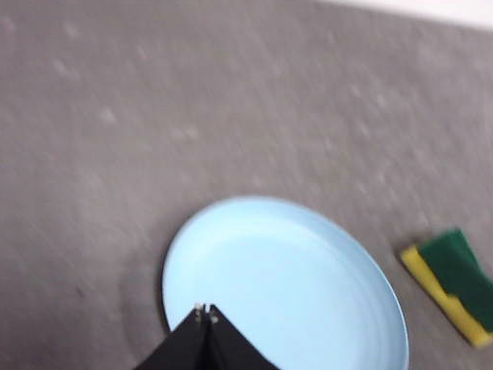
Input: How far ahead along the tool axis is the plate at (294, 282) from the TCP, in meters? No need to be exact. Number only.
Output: 0.22
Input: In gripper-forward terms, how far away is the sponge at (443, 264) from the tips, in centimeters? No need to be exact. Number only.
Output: 27
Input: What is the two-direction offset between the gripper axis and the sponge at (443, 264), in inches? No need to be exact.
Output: right 9 / down 4
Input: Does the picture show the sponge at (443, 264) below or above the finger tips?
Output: above
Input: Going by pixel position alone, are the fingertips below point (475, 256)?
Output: yes
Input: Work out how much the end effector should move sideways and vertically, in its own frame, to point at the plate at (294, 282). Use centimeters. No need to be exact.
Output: right 8 / down 10
